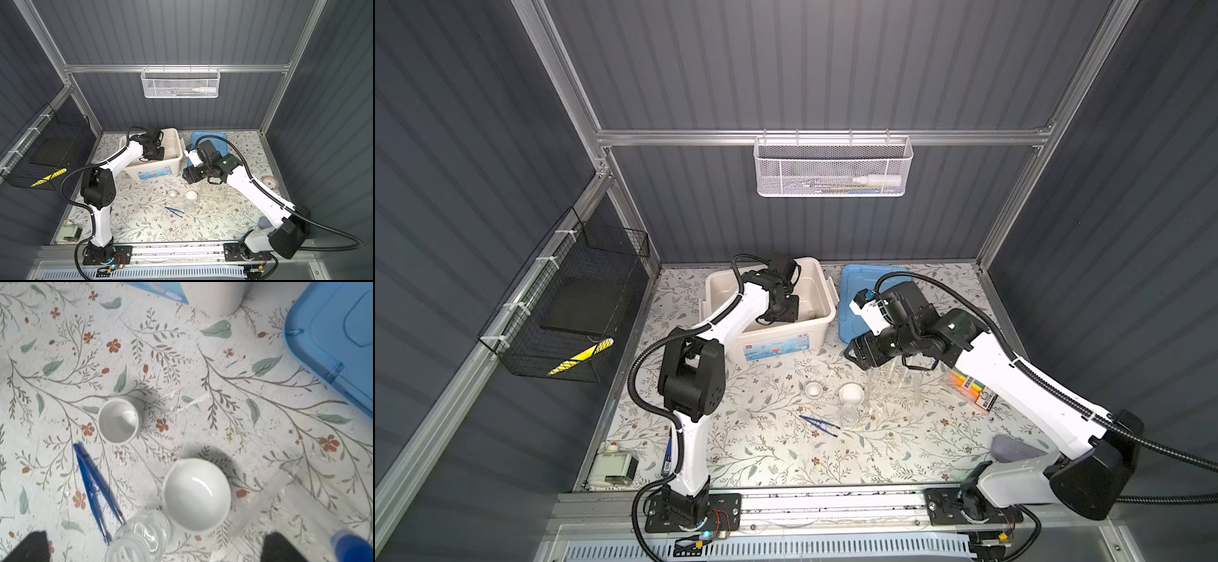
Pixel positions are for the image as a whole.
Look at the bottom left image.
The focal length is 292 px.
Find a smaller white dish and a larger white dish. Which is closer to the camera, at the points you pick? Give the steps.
Smaller white dish: pixel (119, 420), depth ≈ 32.4 cm
Larger white dish: pixel (197, 493), depth ≈ 29.1 cm
Compare the depths: 29.1 < 32.4
Closer: larger white dish
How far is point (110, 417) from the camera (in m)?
0.312
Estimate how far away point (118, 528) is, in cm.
31.2
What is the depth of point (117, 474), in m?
0.323
